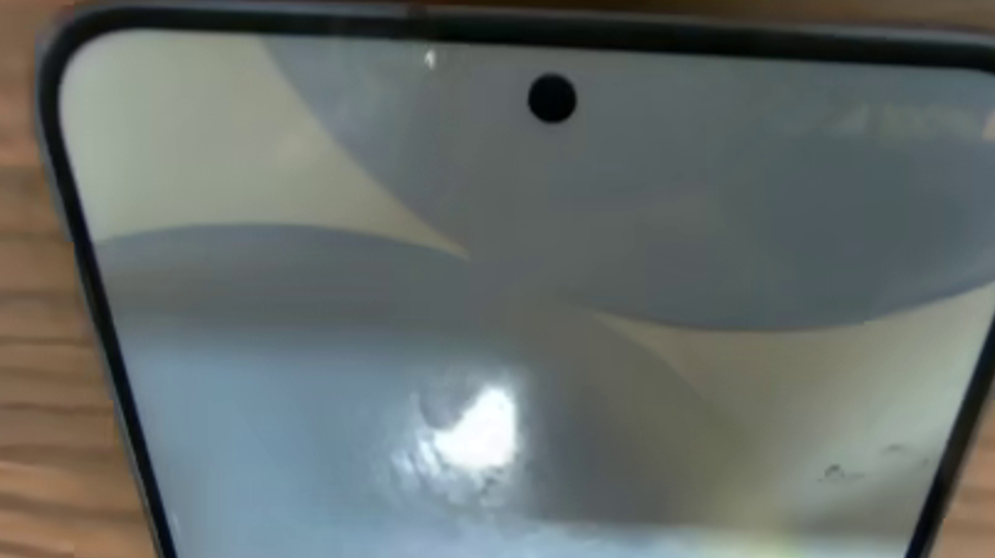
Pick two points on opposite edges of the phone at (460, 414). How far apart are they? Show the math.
Physical span ≈ 7.4 cm
Opposite edges: (117, 402), (971, 433)
Span in pixels = √((971 − 117)² + (433 − 402)²) = 855 px
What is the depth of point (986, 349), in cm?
6.3
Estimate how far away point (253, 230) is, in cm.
6.1
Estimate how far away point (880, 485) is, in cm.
7.0
